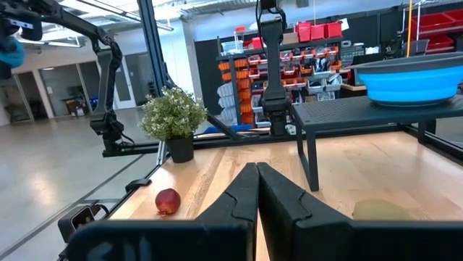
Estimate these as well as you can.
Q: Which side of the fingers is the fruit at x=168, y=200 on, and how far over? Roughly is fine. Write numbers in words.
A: Thirteen centimetres to the left.
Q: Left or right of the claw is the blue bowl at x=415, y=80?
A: Right.
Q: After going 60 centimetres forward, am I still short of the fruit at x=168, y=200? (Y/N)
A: N.
